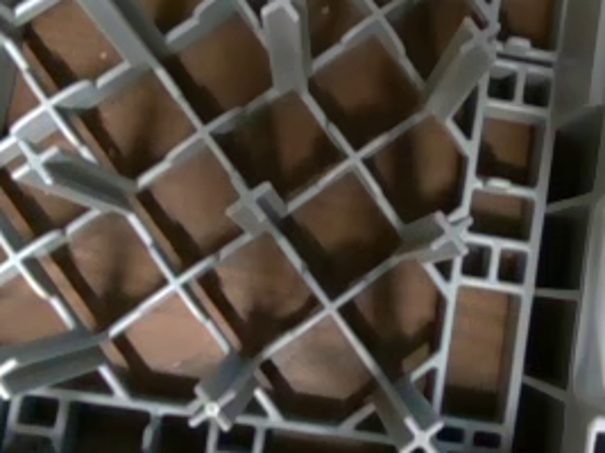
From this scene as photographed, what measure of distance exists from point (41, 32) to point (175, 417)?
0.15m

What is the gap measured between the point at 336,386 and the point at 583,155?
4.86 inches

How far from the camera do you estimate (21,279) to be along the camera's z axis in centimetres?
28.2

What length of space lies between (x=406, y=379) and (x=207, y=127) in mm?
116

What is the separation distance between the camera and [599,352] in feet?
0.68

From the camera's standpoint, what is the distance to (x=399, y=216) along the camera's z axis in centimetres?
27.7

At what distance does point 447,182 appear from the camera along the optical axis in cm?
27.6

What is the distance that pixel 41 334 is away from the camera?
28.0cm

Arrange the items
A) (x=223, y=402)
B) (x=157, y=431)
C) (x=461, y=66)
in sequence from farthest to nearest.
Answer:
(x=157, y=431) > (x=223, y=402) > (x=461, y=66)

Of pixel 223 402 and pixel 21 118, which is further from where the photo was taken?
pixel 21 118

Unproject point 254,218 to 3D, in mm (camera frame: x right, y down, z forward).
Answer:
(-16, -3, 266)

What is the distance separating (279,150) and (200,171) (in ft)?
0.10

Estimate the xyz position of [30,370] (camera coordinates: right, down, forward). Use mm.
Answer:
(-70, 38, 204)

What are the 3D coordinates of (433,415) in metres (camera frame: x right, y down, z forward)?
(0.046, 0.066, 0.253)

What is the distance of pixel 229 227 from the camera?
0.28 meters

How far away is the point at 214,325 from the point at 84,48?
11.3 cm

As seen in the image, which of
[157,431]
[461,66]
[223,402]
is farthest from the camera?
[157,431]

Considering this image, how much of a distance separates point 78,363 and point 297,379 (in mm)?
78

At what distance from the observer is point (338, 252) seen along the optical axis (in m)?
0.28

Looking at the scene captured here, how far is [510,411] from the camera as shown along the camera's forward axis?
0.26 m

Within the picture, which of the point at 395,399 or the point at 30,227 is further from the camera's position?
the point at 30,227

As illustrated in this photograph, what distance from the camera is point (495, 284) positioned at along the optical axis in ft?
0.88

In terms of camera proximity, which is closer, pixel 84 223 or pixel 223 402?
pixel 223 402
